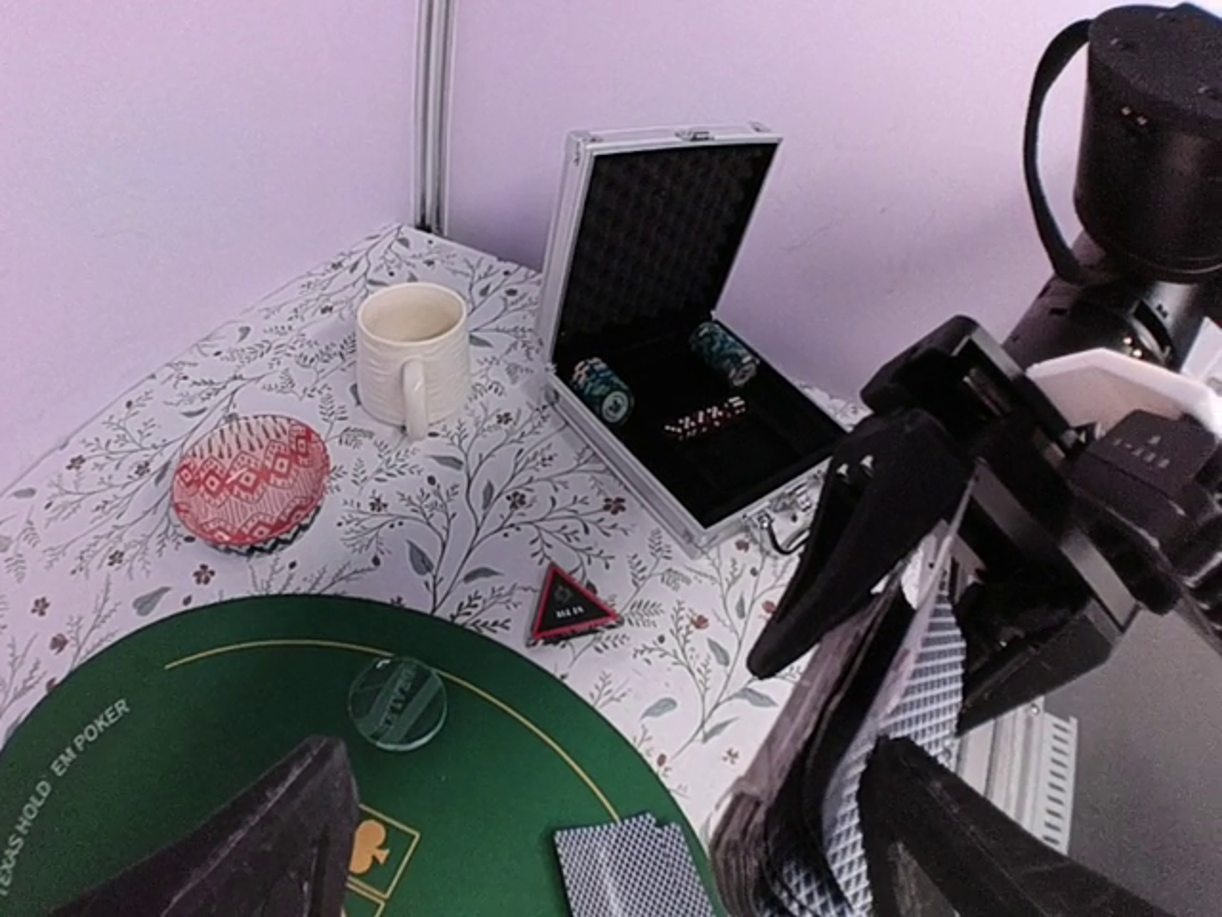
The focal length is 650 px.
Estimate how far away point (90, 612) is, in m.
0.352
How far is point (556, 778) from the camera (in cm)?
34.6
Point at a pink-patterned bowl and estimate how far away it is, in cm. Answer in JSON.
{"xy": [252, 478], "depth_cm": 44.3}
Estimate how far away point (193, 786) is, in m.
0.294
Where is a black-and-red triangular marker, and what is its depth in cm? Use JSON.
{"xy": [569, 610], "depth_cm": 42.6}
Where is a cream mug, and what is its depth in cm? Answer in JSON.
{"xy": [413, 348], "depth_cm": 47.0}
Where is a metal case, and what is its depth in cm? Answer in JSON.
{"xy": [676, 167], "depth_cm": 47.2}
